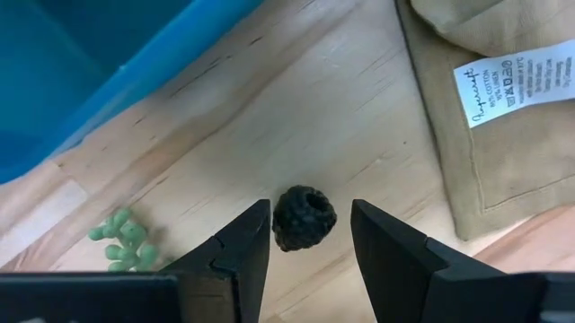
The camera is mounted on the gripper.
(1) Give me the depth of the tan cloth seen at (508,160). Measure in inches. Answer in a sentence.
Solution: Relative to the camera, the tan cloth seen at (508,160) sits at a depth of 4.9 inches.
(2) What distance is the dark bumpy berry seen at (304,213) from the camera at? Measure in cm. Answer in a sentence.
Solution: The dark bumpy berry seen at (304,213) is at a depth of 10.8 centimeters.
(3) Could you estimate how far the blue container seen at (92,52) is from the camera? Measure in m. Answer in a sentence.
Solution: In camera coordinates, the blue container seen at (92,52) has a depth of 0.097 meters.
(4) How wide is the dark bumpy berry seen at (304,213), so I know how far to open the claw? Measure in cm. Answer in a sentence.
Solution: The width of the dark bumpy berry seen at (304,213) is 2.6 centimeters.
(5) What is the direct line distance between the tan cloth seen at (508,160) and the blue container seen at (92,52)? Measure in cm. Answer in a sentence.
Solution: The straight-line distance between the tan cloth seen at (508,160) and the blue container seen at (92,52) is 16.6 centimeters.
